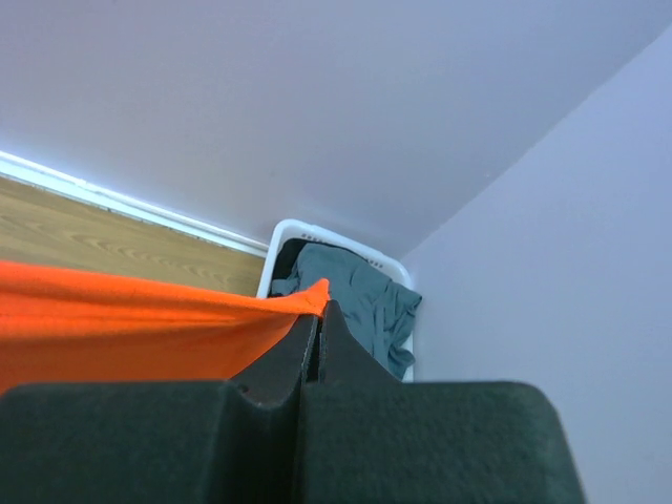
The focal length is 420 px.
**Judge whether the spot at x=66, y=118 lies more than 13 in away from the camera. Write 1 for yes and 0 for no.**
1

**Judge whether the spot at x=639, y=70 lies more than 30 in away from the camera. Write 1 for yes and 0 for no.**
0

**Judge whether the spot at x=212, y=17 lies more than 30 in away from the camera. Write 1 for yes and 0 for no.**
0

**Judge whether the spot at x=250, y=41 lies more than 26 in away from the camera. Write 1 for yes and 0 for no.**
0

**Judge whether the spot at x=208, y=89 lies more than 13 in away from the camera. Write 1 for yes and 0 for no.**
1

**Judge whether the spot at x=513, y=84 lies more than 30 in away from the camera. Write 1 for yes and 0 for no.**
0

